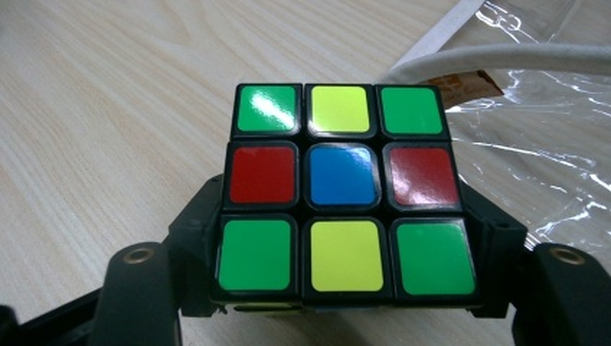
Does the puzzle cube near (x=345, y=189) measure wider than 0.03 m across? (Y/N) Y
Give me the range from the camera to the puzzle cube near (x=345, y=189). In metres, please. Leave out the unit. 0.063
